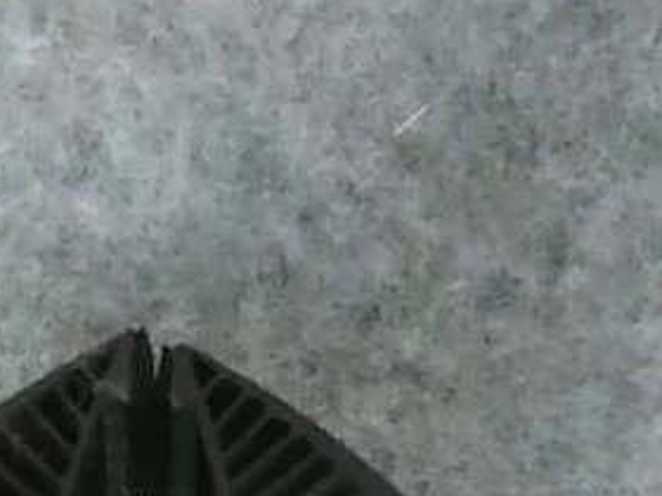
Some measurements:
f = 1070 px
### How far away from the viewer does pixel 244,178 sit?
Roughly 5 in

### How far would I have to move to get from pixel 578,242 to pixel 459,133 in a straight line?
Roughly 1 in

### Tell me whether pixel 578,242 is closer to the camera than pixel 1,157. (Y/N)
N

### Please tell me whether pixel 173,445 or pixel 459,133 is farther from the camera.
Pixel 459,133

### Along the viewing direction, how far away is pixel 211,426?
Roughly 4 in

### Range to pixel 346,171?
Roughly 5 in

